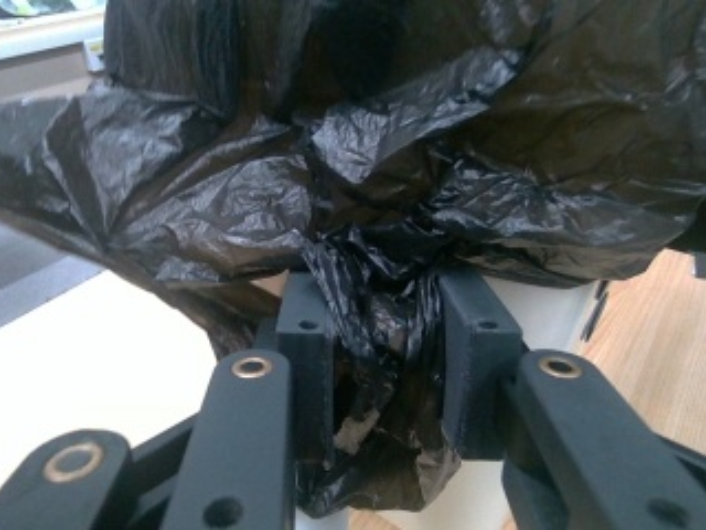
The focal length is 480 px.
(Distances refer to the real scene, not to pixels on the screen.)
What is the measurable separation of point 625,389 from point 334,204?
1.257 ft

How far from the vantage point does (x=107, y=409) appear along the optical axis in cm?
38.3

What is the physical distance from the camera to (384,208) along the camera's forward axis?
0.314 ft

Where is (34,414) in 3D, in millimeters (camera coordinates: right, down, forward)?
(-264, 123, 381)

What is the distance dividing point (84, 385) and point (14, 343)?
0.363 feet

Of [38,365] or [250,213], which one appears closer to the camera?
[250,213]

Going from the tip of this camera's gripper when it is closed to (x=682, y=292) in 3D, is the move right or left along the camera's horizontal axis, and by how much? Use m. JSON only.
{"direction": "right", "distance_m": 0.319}

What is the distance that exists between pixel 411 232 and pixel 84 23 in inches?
64.33

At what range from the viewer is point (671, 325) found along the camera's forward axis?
0.45 metres

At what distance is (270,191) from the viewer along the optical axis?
9.7 cm

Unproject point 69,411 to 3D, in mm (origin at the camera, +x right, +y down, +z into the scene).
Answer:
(-235, 122, 383)

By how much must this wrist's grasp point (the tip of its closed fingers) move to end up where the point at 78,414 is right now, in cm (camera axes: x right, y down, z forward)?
(-23.0, 11.5, 26.7)

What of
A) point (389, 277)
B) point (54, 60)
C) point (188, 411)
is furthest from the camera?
point (54, 60)

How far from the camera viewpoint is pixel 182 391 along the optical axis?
1.300 feet

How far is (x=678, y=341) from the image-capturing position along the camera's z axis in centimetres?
43.1

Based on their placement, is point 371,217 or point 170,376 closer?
point 371,217

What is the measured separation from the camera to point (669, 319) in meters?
0.45

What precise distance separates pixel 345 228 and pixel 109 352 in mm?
419

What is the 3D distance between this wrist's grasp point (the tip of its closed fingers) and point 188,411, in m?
0.32

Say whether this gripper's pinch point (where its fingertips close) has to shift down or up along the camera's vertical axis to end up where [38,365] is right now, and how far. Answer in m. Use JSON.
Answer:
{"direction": "down", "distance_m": 0.085}

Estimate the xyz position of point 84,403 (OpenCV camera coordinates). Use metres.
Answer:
(-0.225, 0.116, 0.389)

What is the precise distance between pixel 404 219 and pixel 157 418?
13.81 inches

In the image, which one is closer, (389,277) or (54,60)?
(389,277)

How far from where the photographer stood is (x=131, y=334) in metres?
0.45

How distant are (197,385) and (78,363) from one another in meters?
0.12

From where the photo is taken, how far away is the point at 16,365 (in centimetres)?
42.6

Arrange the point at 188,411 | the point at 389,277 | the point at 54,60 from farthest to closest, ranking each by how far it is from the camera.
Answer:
the point at 54,60 → the point at 188,411 → the point at 389,277
